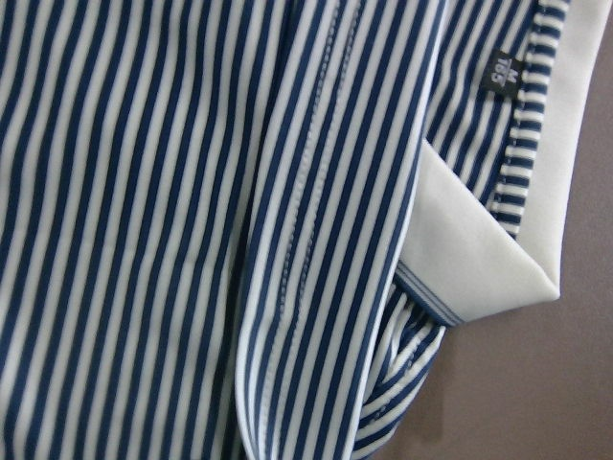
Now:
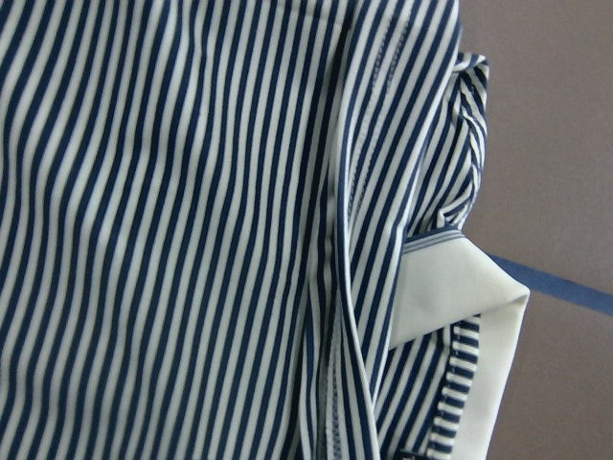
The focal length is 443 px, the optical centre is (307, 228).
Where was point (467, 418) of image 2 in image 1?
[575, 20]
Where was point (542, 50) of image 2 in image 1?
out of view
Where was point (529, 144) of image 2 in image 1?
out of view
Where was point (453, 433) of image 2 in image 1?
[558, 36]
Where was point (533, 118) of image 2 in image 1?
out of view
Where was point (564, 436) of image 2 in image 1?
out of view
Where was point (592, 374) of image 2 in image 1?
out of view
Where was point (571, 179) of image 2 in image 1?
out of view
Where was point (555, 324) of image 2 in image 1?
out of view
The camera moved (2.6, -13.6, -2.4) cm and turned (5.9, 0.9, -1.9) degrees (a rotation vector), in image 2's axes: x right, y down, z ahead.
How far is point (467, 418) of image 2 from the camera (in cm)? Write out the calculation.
Match in image 1: (575, 20)
Lens distortion: small
Corrected for the turn = (575, 20) rotated by (-5.9, -0.9, 1.9) degrees = (561, 83)
Shift in y = 83 - 418 = -335 px
Pixels from centre = 83 - 228 = -145 px
Depth = (focal length * move down - pixels from centre * move ahead) / shift = (443 * (-13.6) - (-145) * (-2.4)) / (-335) = (-6024.8 - 348) / (-335) = -6372.8 / (-335) = 19.0 cm
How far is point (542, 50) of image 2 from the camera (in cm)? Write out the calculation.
Match in image 1: out of view, so can't triangulate
Depth ~ 21.9 cm
